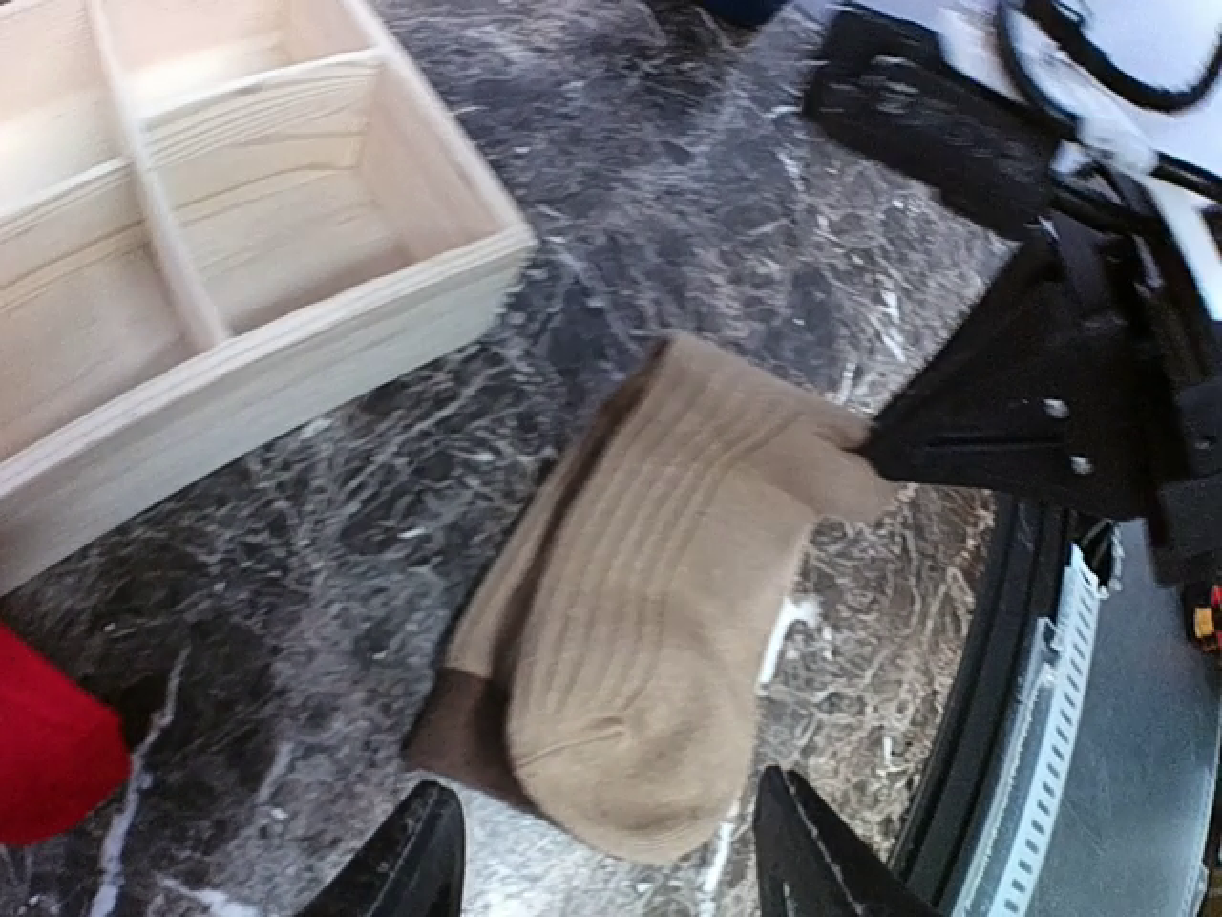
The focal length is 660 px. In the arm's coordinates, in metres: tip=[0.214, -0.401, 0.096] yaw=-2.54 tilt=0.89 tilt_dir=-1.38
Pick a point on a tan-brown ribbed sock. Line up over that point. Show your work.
Tan-brown ribbed sock: at (617, 625)
Spot straight below the gripper: (473, 763)
Offset right in the picture ≈ 0.038 m
Offset up in the picture ≈ 0.038 m
Picture right, in the arm's axes = (cos(yaw), sin(yaw)) = (cos(-2.54), sin(-2.54)) = (-0.824, -0.566)
Picture up, in the arm's axes = (-sin(yaw), cos(yaw)) = (0.566, -0.824)
Move = offset right · picture right + offset up · picture up = 0.038 · (-0.824, -0.566) + 0.038 · (0.566, -0.824) = (-0.010, -0.053) m
Goal = tip + move = (0.214, -0.401) + (-0.010, -0.053) = (0.204, -0.454) m
Length of the move = √((-0.010)² + (-0.053)²) = 0.054 m
Lined up already (within 0.02 m)? 0.054 ≥ 0.02, so no
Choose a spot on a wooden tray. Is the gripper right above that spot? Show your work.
Wooden tray: at (256, 224)
Spot straight below the gripper: (473, 763)
Offset right in the picture ≈ -0.081 m
Offset up in the picture ≈ 0.152 m
Picture right, in the arm's axes = (cos(yaw), sin(yaw)) = (cos(-2.54), sin(-2.54)) = (-0.824, -0.566)
Picture up, in the arm's axes = (-sin(yaw), cos(yaw)) = (0.566, -0.824)
Move = offset right · picture right + offset up · picture up = -0.081 · (-0.824, -0.566) + 0.152 · (0.566, -0.824) = (0.153, -0.079) m
Goal = tip + move = (0.214, -0.401) + (0.153, -0.079) = (0.367, -0.480) m
Length of the move = √(0.153² + (-0.079)²) = 0.172 m
Lined up (within 0.02 m)? 0.172 ≥ 0.02, so no
